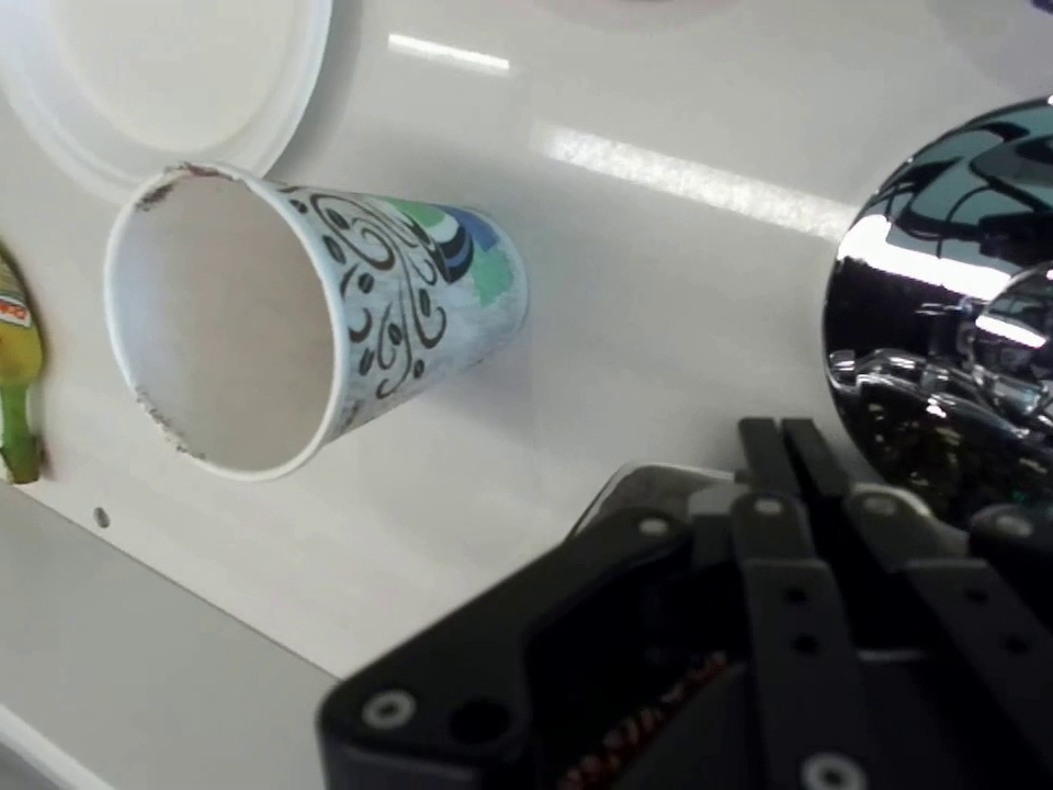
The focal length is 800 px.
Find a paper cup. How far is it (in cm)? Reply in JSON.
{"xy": [306, 300], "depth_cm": 26.0}
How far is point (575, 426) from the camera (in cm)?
31.0
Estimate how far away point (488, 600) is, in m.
0.10
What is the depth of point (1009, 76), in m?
0.23
